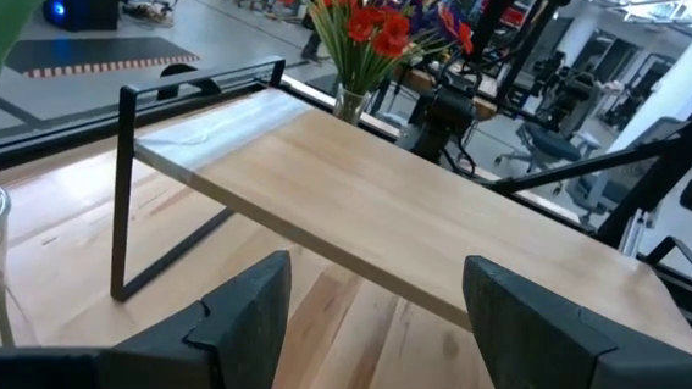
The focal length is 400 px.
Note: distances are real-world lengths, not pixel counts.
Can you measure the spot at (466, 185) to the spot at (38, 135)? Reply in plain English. The segment joining the spot at (466, 185) and the spot at (38, 135) has a length of 457 millimeters.
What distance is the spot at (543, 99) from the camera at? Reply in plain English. The distance from the camera to the spot at (543, 99) is 2028 millimeters.
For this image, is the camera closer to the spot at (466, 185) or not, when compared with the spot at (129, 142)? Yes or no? no
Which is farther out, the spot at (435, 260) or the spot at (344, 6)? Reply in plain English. Looking at the spot at (435, 260) and the spot at (344, 6), the one further back is the spot at (344, 6).
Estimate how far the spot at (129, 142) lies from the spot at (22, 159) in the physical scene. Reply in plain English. Measured in 3D, the distance from the spot at (22, 159) to the spot at (129, 142) is 260 millimeters.
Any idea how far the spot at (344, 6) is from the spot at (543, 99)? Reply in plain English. As the crow flies, the spot at (344, 6) to the spot at (543, 99) is 1900 millimeters.
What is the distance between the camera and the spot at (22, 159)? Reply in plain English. In this image, the depth of the spot at (22, 159) is roughly 406 millimeters.
